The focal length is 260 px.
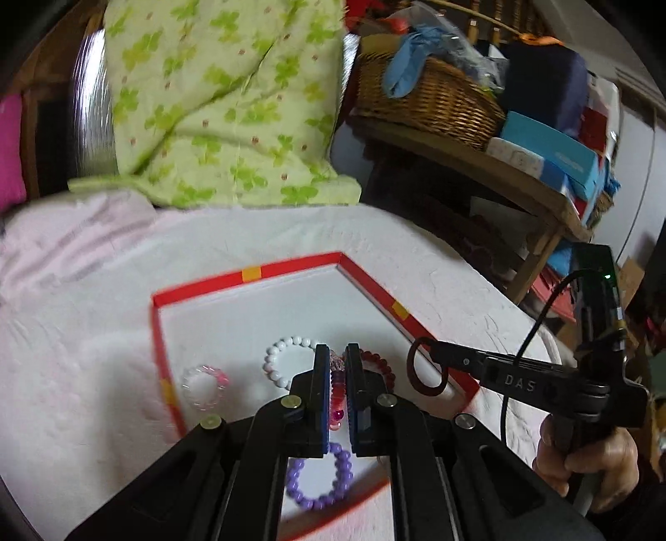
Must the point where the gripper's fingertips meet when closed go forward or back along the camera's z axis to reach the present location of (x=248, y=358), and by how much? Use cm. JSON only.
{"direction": "forward", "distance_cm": 10.1}

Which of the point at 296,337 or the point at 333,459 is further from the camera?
the point at 296,337

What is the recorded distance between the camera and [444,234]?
885 mm

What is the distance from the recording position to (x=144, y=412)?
162 millimetres

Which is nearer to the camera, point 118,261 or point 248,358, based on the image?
point 248,358

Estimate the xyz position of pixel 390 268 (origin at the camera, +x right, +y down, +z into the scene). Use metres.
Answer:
(0.100, -0.030, 0.437)

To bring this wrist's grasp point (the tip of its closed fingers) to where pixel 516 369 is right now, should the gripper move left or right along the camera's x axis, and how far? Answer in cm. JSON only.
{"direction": "right", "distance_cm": 10.2}

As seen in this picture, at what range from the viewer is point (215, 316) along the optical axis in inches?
10.30

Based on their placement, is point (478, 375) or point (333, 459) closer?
point (478, 375)

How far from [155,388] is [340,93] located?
94.7 centimetres

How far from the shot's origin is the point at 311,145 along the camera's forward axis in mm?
740

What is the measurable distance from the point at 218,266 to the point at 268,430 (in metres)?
0.33

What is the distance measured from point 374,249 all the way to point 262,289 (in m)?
0.25

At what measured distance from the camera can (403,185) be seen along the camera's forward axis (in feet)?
3.50

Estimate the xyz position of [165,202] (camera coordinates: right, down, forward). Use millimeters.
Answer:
(-375, -187, 459)

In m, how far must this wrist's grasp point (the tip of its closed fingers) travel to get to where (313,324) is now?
0.16

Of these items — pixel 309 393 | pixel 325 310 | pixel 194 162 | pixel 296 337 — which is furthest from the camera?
pixel 194 162

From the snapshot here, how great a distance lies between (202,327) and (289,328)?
0.10m

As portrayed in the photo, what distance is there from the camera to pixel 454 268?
50.3cm

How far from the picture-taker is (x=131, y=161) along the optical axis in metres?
0.50

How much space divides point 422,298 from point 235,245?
1.028 ft

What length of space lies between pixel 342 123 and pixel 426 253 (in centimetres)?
69.5

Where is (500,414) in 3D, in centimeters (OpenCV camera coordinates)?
(20.2, 15.5, 23.0)

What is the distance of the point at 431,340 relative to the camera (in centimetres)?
20.5

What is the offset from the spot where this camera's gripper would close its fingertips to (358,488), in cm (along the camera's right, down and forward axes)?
(2.1, 12.6, 2.4)

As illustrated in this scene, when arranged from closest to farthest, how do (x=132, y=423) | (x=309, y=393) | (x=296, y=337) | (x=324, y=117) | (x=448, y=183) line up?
(x=309, y=393), (x=132, y=423), (x=296, y=337), (x=324, y=117), (x=448, y=183)

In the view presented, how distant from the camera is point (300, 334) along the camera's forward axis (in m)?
0.27
